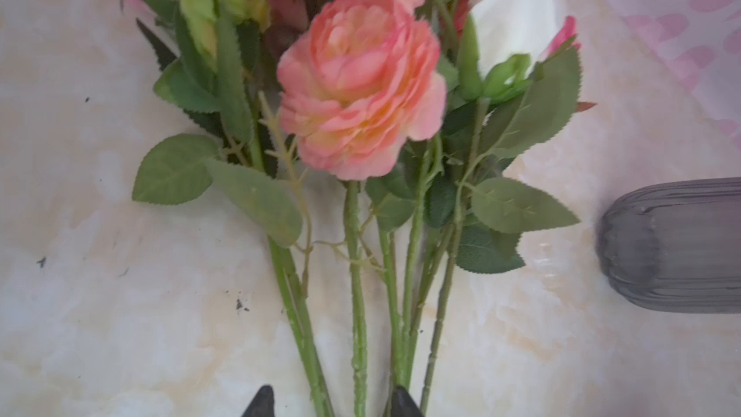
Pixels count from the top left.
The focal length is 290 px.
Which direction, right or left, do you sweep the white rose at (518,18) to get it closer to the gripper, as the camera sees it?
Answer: left
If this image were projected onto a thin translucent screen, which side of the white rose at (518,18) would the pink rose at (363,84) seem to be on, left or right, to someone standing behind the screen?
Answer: right
